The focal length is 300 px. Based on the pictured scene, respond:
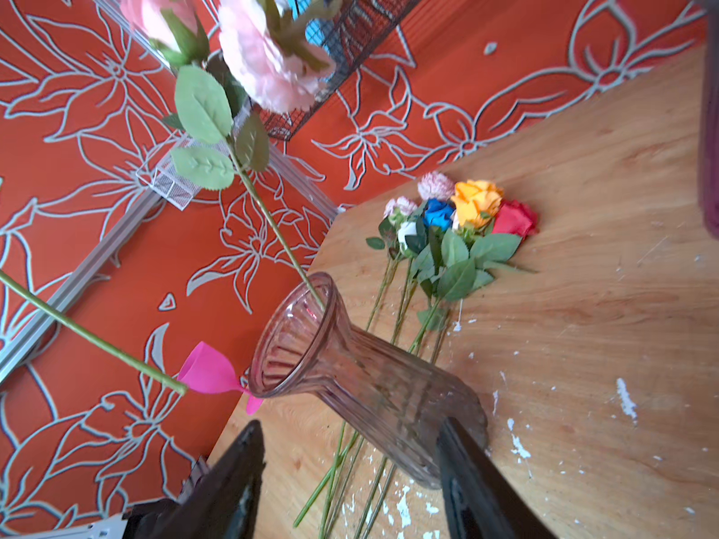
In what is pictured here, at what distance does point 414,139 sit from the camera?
670mm

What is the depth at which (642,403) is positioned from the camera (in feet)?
0.77

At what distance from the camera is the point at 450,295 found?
1.333 feet

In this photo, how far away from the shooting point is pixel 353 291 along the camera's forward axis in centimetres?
64.2

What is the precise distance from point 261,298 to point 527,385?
2.351ft

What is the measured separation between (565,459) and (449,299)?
0.646 feet

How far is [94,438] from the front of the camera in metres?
0.62

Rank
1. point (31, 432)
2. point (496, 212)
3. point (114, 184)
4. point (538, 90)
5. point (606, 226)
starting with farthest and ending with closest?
point (114, 184) > point (31, 432) > point (538, 90) > point (496, 212) > point (606, 226)

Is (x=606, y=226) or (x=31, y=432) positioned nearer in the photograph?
(x=606, y=226)

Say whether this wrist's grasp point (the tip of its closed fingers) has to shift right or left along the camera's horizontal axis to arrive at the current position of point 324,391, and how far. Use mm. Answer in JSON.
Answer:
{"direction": "left", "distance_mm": 23}

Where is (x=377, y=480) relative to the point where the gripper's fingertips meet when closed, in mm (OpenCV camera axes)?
(23, 179, 259)

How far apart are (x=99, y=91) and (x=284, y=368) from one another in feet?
2.72

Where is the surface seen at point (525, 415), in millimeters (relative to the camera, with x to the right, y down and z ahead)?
(152, 125, 285)

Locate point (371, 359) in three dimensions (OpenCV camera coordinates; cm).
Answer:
(0.9, 6.6, 24.1)

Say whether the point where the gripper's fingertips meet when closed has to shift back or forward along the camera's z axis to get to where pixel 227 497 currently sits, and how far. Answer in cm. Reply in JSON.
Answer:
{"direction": "back", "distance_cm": 2.8}

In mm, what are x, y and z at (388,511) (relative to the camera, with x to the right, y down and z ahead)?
(30, 239, 327)

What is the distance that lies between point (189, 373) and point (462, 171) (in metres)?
0.64

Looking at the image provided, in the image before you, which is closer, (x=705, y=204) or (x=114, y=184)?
(x=705, y=204)

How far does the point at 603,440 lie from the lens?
239 millimetres

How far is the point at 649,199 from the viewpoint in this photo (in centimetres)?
31.1

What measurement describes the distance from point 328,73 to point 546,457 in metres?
0.34

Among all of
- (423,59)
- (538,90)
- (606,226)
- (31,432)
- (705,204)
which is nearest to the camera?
(705,204)

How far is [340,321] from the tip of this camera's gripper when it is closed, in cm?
12.1

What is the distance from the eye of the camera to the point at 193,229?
77.0 centimetres

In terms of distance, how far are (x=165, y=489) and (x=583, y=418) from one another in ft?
2.75

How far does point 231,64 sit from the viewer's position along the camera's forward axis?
0.21 metres

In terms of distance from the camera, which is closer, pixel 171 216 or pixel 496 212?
pixel 496 212
